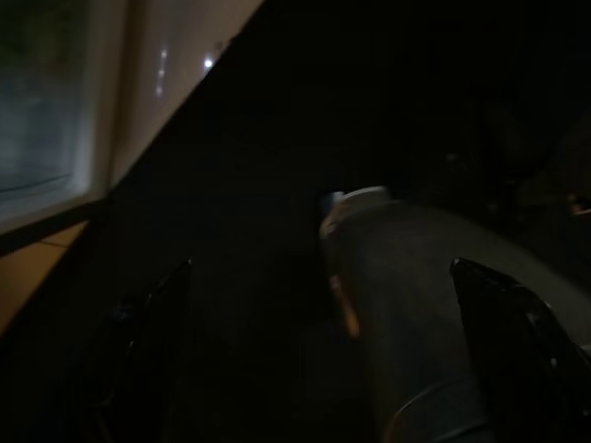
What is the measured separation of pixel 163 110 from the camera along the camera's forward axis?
2.023 ft

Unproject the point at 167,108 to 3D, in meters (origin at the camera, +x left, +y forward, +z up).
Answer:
(0.180, 0.616, 0.159)

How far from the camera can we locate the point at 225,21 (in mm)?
596

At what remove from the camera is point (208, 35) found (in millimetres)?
598

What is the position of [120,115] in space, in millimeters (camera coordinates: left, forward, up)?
(247, 616, 149)

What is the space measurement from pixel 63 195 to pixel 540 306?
0.624 meters

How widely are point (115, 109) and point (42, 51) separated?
0.418 feet

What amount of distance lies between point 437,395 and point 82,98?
625 mm

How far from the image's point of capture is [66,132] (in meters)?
0.584

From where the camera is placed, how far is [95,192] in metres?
0.642

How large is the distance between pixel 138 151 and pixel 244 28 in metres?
0.227

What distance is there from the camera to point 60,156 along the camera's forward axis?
0.584 m

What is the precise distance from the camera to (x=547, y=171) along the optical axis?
1.590ft

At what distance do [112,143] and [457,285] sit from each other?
611mm

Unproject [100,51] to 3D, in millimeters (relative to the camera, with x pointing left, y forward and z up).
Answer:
(262, 588, 230)

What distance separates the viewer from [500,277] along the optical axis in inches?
3.70

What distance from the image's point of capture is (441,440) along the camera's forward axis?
0.099m

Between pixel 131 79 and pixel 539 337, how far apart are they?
635mm
